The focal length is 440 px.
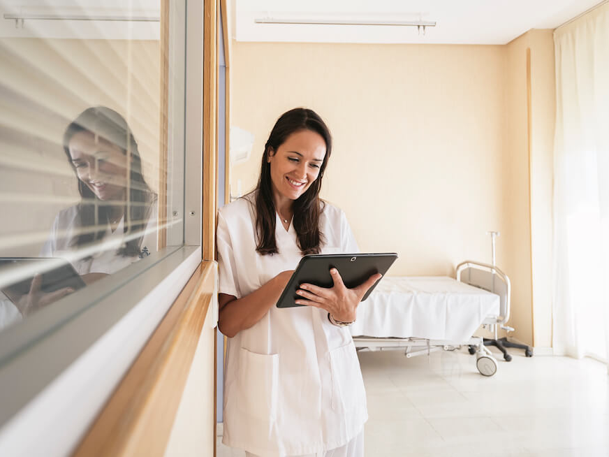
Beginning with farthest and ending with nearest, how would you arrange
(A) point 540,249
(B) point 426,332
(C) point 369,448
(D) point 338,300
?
(A) point 540,249 → (B) point 426,332 → (C) point 369,448 → (D) point 338,300

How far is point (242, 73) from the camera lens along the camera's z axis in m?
4.45

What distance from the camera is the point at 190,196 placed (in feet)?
3.54

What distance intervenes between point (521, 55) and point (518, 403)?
3230 millimetres

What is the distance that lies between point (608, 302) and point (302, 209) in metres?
3.44

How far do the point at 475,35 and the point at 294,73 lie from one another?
5.85 feet

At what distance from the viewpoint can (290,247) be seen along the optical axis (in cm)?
135

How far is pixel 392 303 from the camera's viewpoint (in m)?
3.44

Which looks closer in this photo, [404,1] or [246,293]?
[246,293]

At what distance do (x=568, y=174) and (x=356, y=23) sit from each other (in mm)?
2318

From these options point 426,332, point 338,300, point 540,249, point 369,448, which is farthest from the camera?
point 540,249

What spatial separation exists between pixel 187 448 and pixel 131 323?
12.1 inches

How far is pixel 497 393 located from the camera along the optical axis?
3267 mm

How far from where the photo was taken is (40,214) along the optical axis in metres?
0.25

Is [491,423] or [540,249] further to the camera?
[540,249]

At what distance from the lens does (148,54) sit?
2.07ft

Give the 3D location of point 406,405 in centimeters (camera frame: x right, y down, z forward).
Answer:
(66, 117, 300)

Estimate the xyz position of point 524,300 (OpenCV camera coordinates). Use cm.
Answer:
(209, 69, 445)

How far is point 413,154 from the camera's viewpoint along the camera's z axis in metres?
4.67

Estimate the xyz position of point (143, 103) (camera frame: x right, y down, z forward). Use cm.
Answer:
(-22, -17, 59)

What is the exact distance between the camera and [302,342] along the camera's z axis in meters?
1.25

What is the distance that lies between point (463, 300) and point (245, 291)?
2.68 m

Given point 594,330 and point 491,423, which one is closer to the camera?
point 491,423
